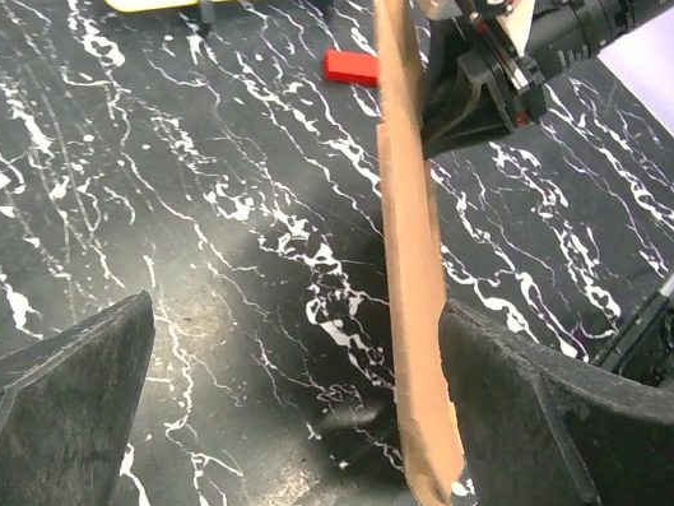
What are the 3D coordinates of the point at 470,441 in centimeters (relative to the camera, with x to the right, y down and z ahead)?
(3.2, 4.6, 12.4)

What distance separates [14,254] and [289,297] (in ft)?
0.72

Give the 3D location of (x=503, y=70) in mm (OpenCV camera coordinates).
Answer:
(93, -102, 285)

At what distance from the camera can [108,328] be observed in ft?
0.37

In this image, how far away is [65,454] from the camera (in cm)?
9.2

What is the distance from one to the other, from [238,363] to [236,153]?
7.53 inches

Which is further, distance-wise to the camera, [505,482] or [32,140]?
[32,140]

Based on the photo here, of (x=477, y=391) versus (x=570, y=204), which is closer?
(x=477, y=391)

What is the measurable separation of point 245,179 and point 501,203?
0.27 m

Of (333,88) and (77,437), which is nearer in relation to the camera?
(77,437)

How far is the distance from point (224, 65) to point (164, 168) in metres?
0.13

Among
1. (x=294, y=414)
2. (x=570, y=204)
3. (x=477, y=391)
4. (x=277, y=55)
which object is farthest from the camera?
(x=570, y=204)

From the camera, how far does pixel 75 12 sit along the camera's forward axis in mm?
453

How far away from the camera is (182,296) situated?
0.40 meters

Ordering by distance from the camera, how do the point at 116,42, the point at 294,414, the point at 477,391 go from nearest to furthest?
the point at 477,391 → the point at 294,414 → the point at 116,42

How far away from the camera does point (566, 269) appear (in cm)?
53.3

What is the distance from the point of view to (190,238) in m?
0.42

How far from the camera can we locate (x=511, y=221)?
1.746ft

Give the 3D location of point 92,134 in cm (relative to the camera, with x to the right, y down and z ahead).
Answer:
(-21.4, -10.4, 41.8)

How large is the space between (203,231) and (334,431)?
0.20 m

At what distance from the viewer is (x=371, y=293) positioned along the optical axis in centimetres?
45.2

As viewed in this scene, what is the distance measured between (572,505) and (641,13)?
1.008 feet

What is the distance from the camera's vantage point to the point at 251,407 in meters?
0.39
